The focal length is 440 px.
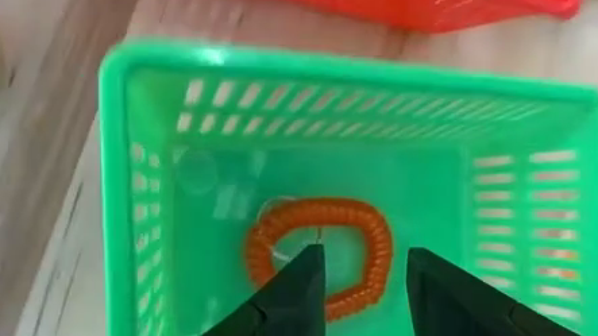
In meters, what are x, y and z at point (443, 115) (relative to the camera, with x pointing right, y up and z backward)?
(0.048, 0.017, -0.144)

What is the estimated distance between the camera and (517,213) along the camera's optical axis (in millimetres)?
164

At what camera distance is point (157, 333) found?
120 mm

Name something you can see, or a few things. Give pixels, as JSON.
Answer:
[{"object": "orange coiled ring", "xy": [335, 211]}]

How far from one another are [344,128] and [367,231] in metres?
0.039

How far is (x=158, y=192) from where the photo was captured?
136 mm

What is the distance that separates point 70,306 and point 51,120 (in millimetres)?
57

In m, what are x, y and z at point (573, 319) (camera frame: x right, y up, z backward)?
(0.096, -0.053, -0.144)

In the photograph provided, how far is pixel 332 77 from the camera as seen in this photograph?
10.8 cm

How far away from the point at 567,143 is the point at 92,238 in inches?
6.32

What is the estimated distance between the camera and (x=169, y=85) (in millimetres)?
102

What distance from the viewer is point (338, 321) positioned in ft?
0.528

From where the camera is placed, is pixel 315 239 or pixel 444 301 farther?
pixel 315 239

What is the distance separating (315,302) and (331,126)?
0.254ft

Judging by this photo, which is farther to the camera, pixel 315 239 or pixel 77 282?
pixel 315 239

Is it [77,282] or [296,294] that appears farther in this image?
[77,282]

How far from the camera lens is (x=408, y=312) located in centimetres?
17.3

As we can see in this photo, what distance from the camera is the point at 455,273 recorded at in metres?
0.085
